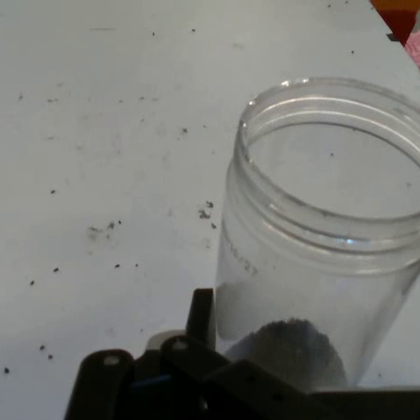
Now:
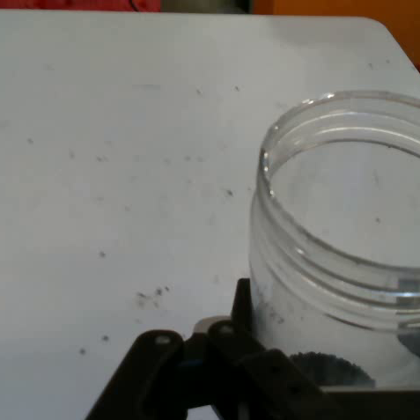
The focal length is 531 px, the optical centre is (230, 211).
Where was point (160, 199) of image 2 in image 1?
[114, 138]
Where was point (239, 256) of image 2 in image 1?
[195, 191]
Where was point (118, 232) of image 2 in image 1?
[70, 171]
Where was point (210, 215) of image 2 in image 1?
[166, 152]
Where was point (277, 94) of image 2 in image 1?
[235, 35]
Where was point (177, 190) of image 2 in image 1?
[131, 129]
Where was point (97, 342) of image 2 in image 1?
[50, 275]
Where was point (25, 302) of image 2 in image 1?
out of view
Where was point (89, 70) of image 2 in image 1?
[39, 13]
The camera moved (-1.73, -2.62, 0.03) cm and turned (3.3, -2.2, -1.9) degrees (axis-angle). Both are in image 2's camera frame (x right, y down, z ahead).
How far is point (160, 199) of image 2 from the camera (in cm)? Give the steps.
In image 1: (114, 138)
Lens distortion: small
Corrected for the turn = (114, 138) rotated by (-3.3, 2.2, 1.9) degrees = (138, 166)
Parallax in y = 166 − 199 = -33 px
Pixels from centre = 166 − 211 = -45 px
Depth = (focal length × move down − pixels from centre × move ahead) / parallax = (531 × (-2.62) − (-45) × 0.03) / (-33) = (-1391.22 − (-1.35)) / (-33) = -1389.87 / (-33) = 42.1 cm
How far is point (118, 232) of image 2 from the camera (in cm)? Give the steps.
In image 1: (70, 171)
Lens distortion: small
Corrected for the turn = (70, 171) rotated by (-3.3, 2.2, 1.9) degrees = (93, 197)
Parallax in y = 197 − 232 = -35 px
Pixels from centre = 197 − 211 = -14 px
Depth = (focal length × move down − pixels from centre × move ahead) / parallax = (531 × (-2.62) − (-14) × 0.03) / (-35) = (-1391.22 − (-0.42)) / (-35) = -1390.8 / (-35) = 39.7 cm
